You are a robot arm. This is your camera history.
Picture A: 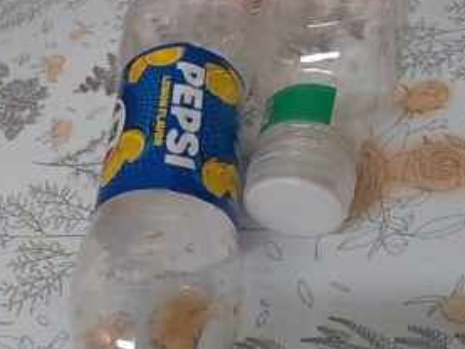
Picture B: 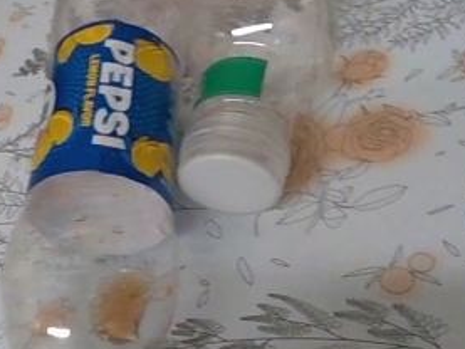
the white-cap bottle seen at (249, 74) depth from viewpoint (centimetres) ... 25.2
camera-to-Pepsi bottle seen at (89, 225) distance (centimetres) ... 20.9
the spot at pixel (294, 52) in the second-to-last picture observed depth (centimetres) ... 27.4
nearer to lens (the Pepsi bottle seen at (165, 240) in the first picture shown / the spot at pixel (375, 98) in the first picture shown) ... Pepsi bottle seen at (165, 240) in the first picture shown
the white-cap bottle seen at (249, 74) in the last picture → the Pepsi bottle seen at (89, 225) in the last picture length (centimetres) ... 8.5
